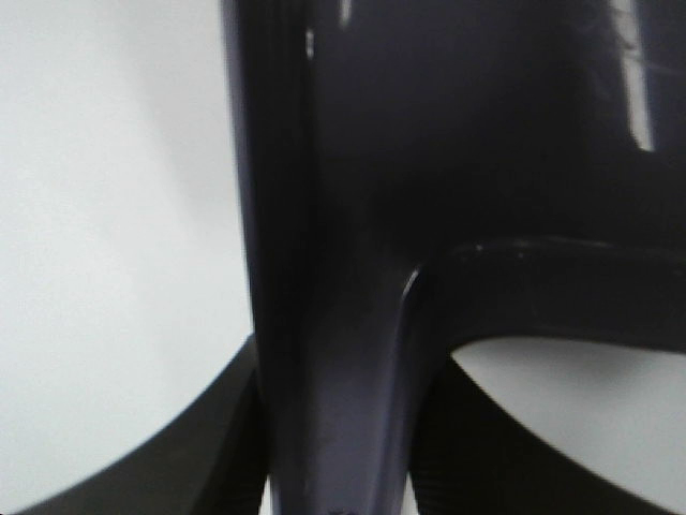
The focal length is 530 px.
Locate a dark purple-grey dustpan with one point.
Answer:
(450, 141)

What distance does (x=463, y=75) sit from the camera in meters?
0.100

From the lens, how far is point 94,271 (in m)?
0.164

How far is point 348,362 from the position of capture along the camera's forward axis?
121 mm

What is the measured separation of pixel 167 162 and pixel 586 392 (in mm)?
116

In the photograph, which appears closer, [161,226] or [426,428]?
[426,428]

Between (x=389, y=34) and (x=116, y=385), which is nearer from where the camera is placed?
(x=389, y=34)

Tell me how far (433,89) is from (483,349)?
0.212 ft

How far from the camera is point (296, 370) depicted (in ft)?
0.401

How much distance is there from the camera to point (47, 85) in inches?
5.01

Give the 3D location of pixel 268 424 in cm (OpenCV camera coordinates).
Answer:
(-1.5, 3.8, 10.8)

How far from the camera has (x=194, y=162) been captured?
126 mm

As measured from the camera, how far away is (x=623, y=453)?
0.448ft

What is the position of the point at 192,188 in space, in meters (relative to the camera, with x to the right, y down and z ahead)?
(-0.037, -0.011, 0.131)

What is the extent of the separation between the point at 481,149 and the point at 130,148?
0.083 meters

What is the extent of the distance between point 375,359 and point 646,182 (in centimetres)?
6.7

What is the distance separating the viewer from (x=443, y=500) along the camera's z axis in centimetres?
8.7

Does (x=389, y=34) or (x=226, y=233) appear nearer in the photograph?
(x=389, y=34)
